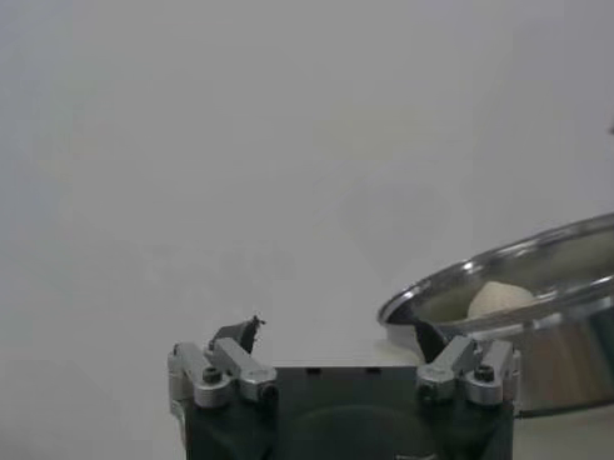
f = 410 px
Judging by eye, the spot at [168, 275] is 66.8 cm from the camera.
The spot at [229, 75] is at a depth of 67.7 cm.
The spot at [89, 245] sits 66.3 cm from the camera.
